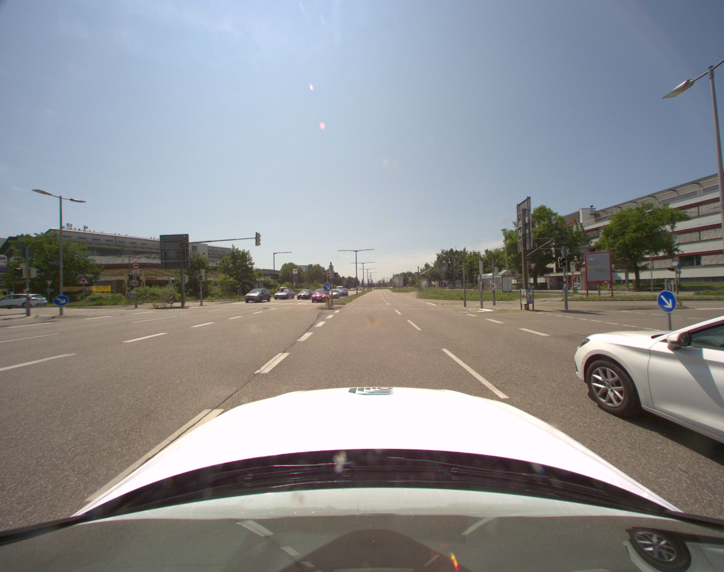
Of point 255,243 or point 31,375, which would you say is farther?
point 255,243

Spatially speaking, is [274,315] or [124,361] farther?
[274,315]

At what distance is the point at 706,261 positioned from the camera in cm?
3443

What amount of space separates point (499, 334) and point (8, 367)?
11769mm

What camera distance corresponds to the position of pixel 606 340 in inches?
131

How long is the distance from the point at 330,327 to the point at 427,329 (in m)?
3.65

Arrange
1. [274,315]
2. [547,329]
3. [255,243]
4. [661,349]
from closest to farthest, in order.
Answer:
[661,349] → [547,329] → [274,315] → [255,243]

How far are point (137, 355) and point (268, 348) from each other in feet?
9.92

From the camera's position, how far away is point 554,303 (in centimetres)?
2070

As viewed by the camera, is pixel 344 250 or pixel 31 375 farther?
pixel 344 250

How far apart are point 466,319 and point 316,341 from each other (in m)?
7.51

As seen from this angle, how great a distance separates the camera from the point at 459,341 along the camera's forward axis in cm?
743

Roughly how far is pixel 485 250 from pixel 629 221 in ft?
117

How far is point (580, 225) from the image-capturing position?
53.6 meters

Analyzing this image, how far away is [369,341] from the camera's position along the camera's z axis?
7.92 m

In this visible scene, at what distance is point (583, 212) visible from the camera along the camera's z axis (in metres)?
53.9

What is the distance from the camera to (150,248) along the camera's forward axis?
7726cm

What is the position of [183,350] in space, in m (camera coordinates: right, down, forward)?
(-4.67, 1.65, 6.89)

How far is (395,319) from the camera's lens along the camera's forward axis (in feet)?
42.2

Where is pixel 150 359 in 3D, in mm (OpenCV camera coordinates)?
(-4786, 1634, 5982)

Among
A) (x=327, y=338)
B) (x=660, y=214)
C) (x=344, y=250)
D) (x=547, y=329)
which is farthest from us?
(x=344, y=250)

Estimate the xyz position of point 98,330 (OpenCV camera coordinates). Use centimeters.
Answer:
(-1026, 175, 1036)

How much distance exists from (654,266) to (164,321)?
5956 cm
